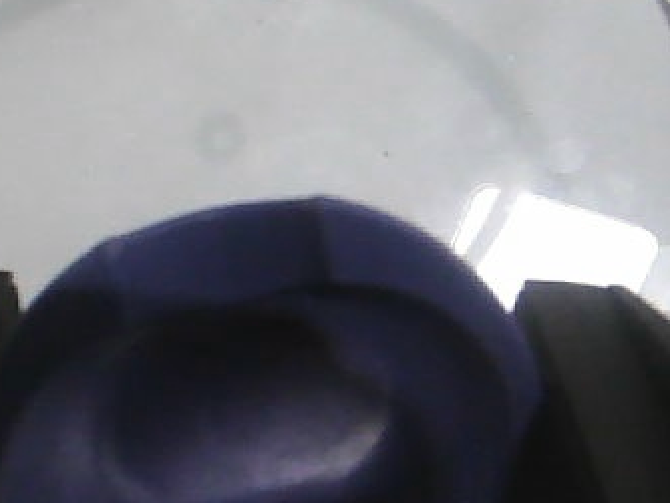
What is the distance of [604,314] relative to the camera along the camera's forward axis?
106 mm

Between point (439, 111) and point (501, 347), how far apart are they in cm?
12.9

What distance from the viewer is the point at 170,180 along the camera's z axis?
8.59 inches

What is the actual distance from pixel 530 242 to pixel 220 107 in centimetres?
7.6

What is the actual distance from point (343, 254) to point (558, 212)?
0.14 meters

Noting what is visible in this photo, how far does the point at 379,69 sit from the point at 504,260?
0.172 ft

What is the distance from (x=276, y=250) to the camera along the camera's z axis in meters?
0.09

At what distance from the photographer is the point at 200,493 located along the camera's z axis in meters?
0.10

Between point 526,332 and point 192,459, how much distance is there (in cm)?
3.6

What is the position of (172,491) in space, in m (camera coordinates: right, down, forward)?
(-0.015, 0.022, 0.096)

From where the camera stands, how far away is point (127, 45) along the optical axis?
20.8 cm

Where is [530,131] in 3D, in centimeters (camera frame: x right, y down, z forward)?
(4.3, -2.6, 22.0)

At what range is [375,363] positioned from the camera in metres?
0.10

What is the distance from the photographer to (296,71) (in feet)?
0.70

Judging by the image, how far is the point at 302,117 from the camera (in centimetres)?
21.6

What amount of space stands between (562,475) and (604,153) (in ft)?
0.46

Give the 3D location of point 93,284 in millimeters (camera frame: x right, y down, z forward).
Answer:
(-21, 3, 88)

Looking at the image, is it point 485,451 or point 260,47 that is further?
point 260,47

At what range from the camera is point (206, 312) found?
90mm

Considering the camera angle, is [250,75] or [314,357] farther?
[250,75]
